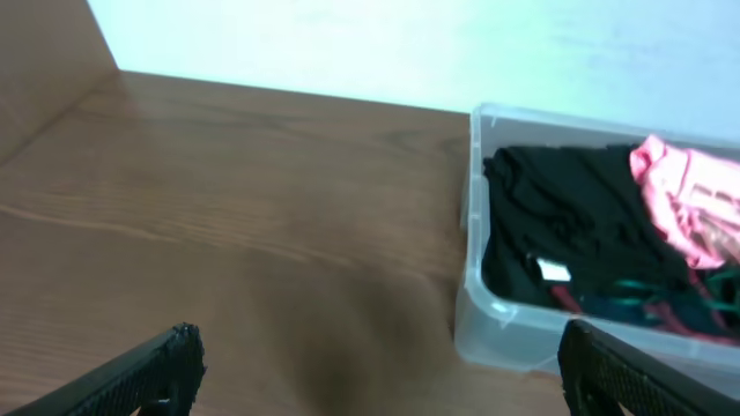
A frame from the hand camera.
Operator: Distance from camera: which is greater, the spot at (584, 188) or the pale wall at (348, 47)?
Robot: pale wall at (348, 47)
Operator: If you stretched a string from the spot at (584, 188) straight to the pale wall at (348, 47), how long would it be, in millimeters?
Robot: 433
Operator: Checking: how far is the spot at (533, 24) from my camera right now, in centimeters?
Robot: 55.1
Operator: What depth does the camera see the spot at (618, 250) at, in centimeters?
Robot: 31.7
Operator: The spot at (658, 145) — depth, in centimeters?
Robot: 37.0
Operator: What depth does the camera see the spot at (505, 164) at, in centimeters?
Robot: 37.7
